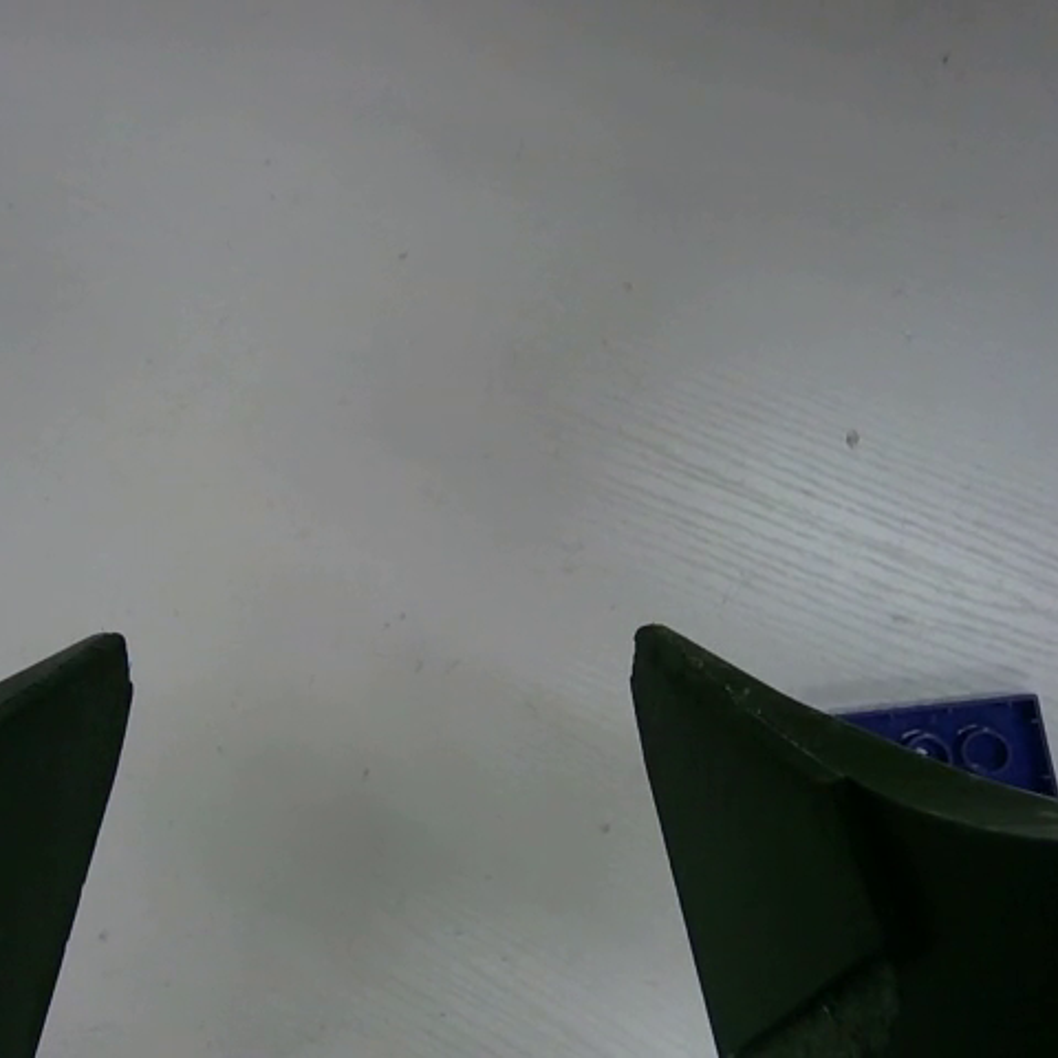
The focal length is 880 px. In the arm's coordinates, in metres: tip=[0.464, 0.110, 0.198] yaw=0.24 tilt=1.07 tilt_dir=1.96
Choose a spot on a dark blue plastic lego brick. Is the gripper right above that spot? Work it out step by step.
Dark blue plastic lego brick: pixel (990, 737)
Where the gripper would land: (524, 667)
Gap right in the image ≈ 0.140 m
Gap up in the image ≈ -0.024 m
Image right, in the arm's axes = (cos(yaw), sin(yaw)) = (cos(0.24), sin(0.24)) = (0.971, 0.238)
Image up, in the arm's axes = (-sin(yaw), cos(yaw)) = (-0.238, 0.971)
Move = gap right × image right + gap up × image up = 0.140 × (0.971, 0.238) + (-0.024) × (-0.238, 0.971) = (0.142, 0.010) m
Goal = tip + move = (0.464, 0.110) + (0.142, 0.010) = (0.606, 0.120) m
Distance to move = √(0.142² + 0.010²) = 0.142 m
Lined up (within 0.02 m)? 0.142 ≥ 0.02, so no
